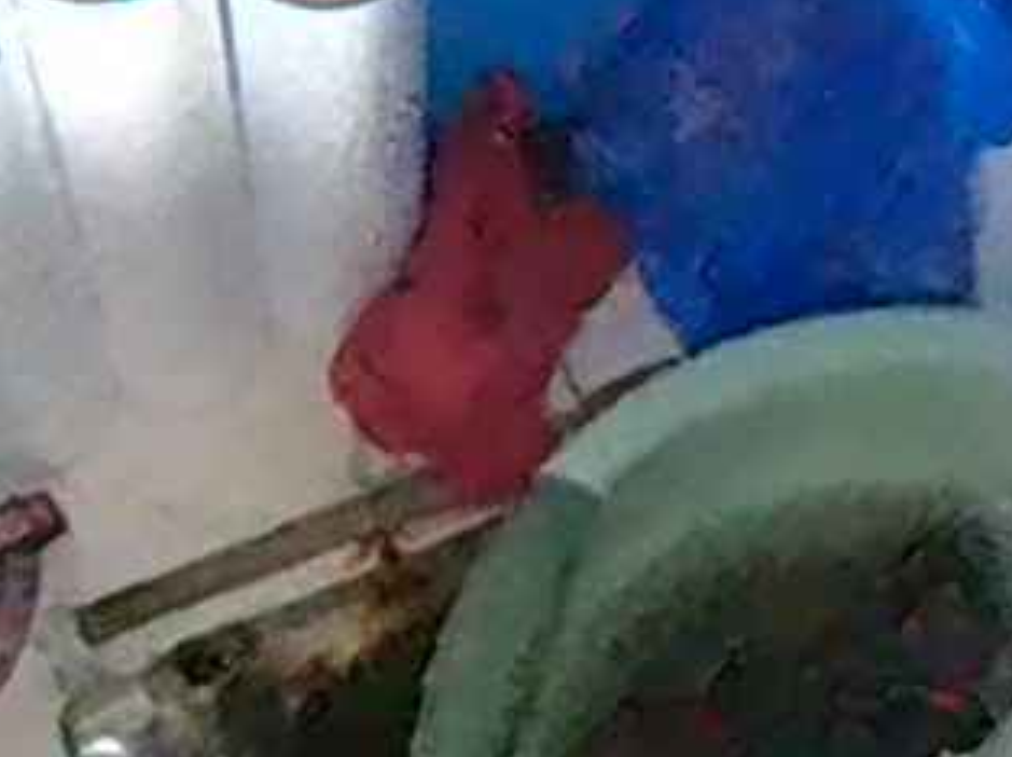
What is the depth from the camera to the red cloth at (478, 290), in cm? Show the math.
Opposite edges: (559, 130), (399, 464)
True span across the line of sight ≈ 13.5 cm
Span in the image = √((559 − 399)² + (464 − 130)²) = 370 px
Focal length ≈ 2090 px
Depth = focal length × true span ÷ span in the image = 2090 × 13.5 ÷ 370 = 76.3 cm
